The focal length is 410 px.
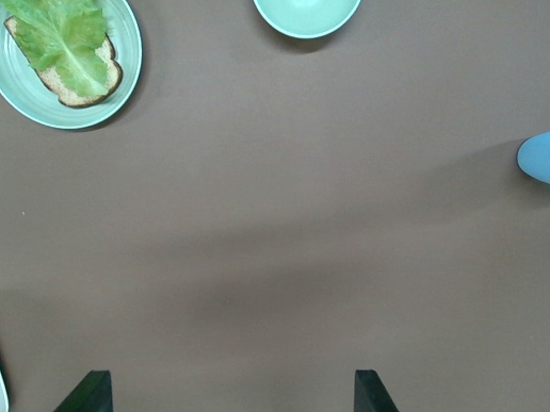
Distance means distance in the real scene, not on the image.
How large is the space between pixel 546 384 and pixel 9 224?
85.4 centimetres

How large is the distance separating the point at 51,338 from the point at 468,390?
65.4 centimetres

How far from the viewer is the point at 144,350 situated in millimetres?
613

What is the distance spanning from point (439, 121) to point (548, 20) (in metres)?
0.185

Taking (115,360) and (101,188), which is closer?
(101,188)

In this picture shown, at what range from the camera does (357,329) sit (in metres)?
0.623

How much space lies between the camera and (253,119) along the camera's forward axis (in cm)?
56.3

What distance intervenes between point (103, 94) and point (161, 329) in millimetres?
342

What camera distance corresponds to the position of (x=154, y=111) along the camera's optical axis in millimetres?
555

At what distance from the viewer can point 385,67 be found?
560mm

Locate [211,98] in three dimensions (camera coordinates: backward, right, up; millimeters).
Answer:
(-556, -85, 144)

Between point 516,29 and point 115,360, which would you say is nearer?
point 516,29

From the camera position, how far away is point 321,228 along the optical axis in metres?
0.593

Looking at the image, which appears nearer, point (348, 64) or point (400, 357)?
point (348, 64)

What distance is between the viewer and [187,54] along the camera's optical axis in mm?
545

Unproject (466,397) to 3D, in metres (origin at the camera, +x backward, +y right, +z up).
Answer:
(-0.652, 0.305, -0.306)

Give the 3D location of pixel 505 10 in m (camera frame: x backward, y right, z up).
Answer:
(-0.556, 0.300, 0.255)

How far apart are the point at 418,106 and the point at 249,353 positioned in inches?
17.02

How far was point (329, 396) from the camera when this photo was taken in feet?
2.101

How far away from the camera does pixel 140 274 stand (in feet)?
1.943

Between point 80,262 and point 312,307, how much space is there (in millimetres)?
347
